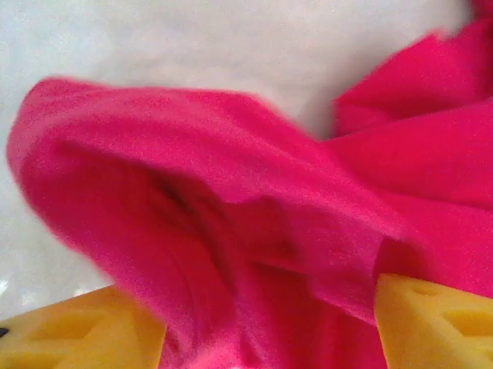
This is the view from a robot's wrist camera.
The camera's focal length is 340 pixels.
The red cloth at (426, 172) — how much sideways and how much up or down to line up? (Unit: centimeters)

5.7 right, then 1.6 up

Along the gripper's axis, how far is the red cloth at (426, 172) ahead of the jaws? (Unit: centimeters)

4.1

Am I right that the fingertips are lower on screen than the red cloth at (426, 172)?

yes

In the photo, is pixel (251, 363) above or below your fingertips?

below

